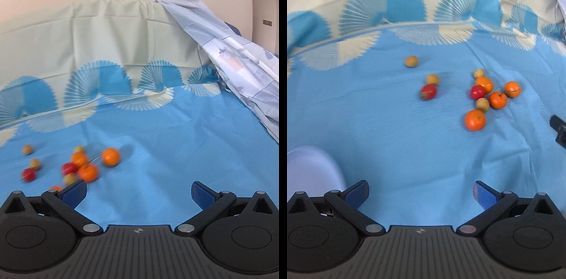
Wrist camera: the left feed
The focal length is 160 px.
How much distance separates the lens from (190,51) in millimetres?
696

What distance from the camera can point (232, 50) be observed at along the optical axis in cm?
54.8

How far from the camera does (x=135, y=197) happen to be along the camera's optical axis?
258 millimetres

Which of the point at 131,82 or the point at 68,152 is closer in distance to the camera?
the point at 68,152

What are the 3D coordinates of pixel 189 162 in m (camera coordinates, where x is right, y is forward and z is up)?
(0.104, 0.323, -0.048)

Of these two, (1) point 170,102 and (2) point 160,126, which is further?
(1) point 170,102

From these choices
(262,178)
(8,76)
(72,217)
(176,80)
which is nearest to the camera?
(72,217)

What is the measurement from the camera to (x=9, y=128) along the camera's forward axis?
43.1cm

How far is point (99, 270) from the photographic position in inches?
1.36

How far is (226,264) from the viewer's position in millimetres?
33

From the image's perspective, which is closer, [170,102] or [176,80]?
[170,102]

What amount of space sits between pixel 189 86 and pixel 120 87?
0.289 metres

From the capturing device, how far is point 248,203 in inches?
2.66

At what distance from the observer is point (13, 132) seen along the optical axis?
0.421 meters

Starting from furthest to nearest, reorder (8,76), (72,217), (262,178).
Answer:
(8,76) > (262,178) > (72,217)

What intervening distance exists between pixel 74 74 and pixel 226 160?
1.802 feet

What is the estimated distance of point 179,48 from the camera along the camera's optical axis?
2.191 feet

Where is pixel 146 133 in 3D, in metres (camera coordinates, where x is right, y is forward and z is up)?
(0.019, 0.409, 0.016)

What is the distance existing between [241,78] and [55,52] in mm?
738

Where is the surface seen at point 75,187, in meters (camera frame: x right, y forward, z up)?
(-0.046, 0.107, -0.035)

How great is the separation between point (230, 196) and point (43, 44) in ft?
2.090

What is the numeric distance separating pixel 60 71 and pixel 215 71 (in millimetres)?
784

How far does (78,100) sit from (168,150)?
1.259 ft
